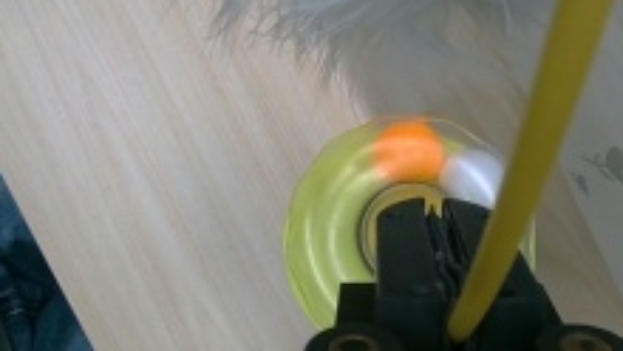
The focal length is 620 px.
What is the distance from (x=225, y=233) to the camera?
34.9 centimetres

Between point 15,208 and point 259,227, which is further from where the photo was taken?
point 15,208

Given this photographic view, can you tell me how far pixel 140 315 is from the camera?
35.2 cm

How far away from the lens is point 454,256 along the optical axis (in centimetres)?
10.1

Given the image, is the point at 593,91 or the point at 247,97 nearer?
the point at 593,91

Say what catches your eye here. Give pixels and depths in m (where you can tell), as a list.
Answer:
- smooth yellow rod (559, 86)
- glossy yellow plastic disc (324, 227): 0.175 m

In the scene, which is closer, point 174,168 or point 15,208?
point 174,168

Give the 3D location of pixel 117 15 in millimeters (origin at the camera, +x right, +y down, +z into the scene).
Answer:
(-106, -88, 361)

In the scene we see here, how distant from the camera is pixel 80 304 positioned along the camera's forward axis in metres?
0.355

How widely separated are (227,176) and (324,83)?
7.5 cm

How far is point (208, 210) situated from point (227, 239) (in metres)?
0.019

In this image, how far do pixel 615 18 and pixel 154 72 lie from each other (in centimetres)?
24.5

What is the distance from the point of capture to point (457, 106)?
33.8 cm

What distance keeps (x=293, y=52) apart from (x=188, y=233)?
0.382 feet

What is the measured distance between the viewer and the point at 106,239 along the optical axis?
356 millimetres

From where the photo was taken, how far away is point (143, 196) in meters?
0.355

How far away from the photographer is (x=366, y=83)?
0.345m

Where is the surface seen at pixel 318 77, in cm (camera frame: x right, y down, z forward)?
(0.5, -5.4, 34.7)
